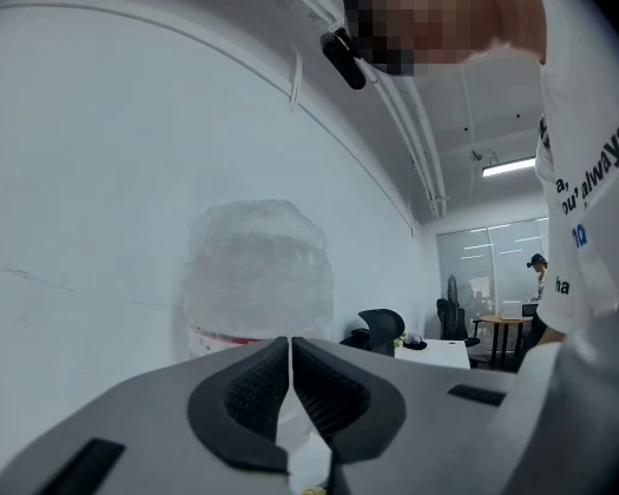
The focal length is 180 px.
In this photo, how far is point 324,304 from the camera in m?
0.259

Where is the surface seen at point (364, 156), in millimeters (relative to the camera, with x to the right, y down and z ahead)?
(477, -765, 1395)

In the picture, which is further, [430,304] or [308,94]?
[430,304]

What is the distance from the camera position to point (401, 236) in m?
2.036

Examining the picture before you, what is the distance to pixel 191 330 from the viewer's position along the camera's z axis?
0.207 m

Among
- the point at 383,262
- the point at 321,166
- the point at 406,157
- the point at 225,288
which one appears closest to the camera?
the point at 225,288

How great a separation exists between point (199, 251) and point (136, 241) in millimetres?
214

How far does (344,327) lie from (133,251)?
873mm

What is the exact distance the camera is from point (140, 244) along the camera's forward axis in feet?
0.882

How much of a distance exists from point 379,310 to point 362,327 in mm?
161

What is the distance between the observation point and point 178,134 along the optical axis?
13.50 inches

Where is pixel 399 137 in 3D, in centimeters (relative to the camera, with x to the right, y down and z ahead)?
(117.2, -140.0, 198.6)

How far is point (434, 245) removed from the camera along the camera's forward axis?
3661 mm

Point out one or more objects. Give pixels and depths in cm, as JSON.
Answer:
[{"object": "bottle", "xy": [258, 271], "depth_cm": 20.7}]

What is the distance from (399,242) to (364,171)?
959mm

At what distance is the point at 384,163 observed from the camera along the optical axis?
1.931 m

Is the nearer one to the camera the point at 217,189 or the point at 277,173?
the point at 217,189

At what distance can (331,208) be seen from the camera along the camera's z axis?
856 millimetres
